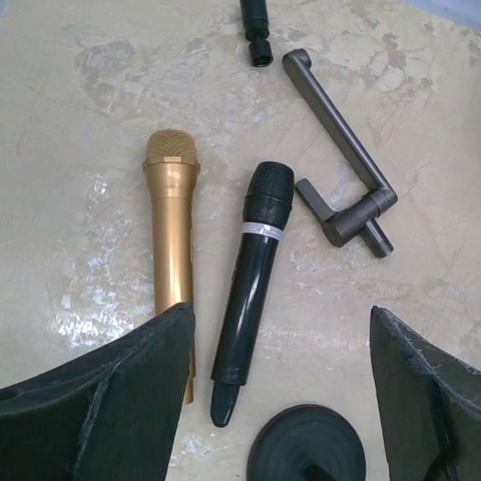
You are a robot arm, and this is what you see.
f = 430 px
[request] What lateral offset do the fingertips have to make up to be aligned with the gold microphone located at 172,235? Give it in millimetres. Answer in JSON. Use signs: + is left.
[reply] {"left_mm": 102}
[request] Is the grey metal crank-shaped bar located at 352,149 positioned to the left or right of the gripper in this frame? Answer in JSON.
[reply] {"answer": "right"}
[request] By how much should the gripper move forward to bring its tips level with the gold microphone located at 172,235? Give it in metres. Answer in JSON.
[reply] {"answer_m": 0.165}
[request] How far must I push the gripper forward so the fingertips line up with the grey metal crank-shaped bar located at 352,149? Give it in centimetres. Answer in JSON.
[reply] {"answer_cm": 29.0}
